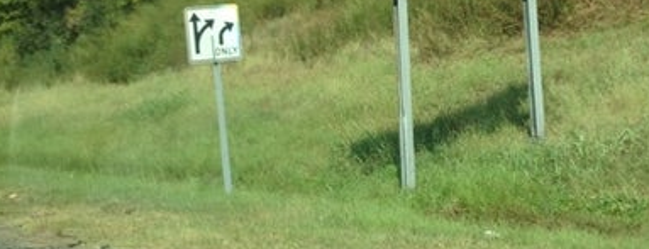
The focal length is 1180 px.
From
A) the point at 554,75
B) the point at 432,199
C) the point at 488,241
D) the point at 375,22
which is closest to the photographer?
the point at 488,241

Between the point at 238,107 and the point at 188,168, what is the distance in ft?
13.6

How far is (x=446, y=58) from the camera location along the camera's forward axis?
68.9ft

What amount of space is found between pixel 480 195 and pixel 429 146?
308 cm

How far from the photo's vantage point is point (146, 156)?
21093 millimetres

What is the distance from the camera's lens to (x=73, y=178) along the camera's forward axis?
19.4m

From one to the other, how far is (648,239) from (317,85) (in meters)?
12.8

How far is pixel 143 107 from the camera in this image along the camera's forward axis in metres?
26.8

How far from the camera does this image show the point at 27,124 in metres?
30.1

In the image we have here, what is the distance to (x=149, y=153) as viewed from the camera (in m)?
21.3

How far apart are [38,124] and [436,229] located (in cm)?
1999

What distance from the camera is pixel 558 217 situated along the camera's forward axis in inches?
464

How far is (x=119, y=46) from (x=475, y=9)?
19665mm

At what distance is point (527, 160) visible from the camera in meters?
13.3

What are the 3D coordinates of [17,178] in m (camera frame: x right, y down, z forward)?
(-5.09, 0.90, 19.91)

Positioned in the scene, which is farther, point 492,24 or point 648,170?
point 492,24

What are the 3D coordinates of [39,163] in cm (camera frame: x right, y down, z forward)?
(-564, 77, 2372)

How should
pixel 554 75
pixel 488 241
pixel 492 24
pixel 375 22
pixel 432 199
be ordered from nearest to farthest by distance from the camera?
pixel 488 241 < pixel 432 199 < pixel 554 75 < pixel 492 24 < pixel 375 22

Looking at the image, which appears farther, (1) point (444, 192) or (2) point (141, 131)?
(2) point (141, 131)

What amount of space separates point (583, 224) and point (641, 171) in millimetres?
1035

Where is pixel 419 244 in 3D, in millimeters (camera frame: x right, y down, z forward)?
(818, 1036, 10211)

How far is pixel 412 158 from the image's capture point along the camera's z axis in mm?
14015
